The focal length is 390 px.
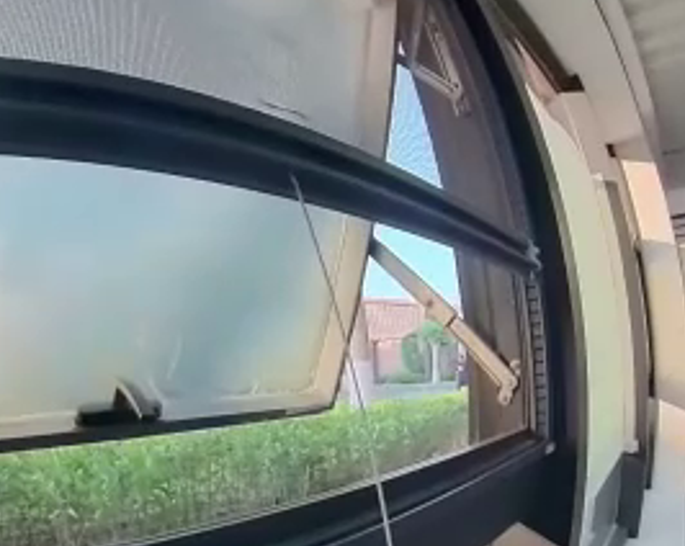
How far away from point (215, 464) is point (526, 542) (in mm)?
1087

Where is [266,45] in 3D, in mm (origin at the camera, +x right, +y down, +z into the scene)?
(-87, -336, 566)

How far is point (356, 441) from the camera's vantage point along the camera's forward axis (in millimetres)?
1699

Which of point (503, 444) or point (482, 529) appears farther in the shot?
point (503, 444)

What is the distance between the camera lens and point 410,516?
0.234 m

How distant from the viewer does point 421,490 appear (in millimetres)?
266

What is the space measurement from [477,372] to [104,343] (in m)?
0.512

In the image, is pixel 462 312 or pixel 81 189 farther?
pixel 462 312

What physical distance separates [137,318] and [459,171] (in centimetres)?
50.6

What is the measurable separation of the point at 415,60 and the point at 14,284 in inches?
26.97

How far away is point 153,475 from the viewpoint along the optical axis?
3.239 ft

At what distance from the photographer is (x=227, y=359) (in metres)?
0.565

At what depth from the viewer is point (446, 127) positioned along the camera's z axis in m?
0.645

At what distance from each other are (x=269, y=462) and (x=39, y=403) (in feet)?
4.171

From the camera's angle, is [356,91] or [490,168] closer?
[490,168]

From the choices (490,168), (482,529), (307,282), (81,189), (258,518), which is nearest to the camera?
(258,518)

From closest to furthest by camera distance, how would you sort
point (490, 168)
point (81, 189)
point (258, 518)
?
1. point (258, 518)
2. point (81, 189)
3. point (490, 168)

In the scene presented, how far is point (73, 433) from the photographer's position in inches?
14.18

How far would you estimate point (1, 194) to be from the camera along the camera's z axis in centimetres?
32.3

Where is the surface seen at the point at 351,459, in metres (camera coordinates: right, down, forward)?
(0.083, 0.837, 1.706)

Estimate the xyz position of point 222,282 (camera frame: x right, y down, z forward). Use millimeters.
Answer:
(-167, 8, 549)

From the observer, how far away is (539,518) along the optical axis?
1.534 feet

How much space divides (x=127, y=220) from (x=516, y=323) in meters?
0.499
